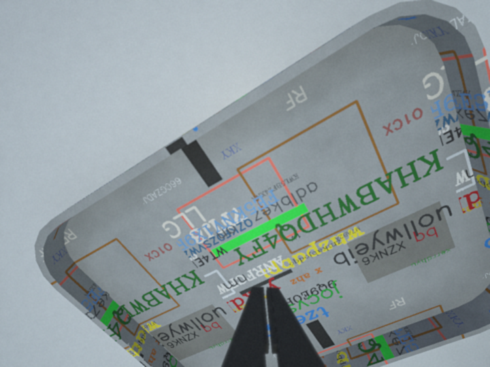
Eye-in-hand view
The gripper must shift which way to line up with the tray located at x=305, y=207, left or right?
right

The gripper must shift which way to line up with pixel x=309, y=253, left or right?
right

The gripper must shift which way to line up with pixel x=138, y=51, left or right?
left

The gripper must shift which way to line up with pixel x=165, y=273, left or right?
left

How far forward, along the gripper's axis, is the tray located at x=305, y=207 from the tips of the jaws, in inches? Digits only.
3.2

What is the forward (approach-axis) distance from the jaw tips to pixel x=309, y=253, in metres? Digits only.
0.081

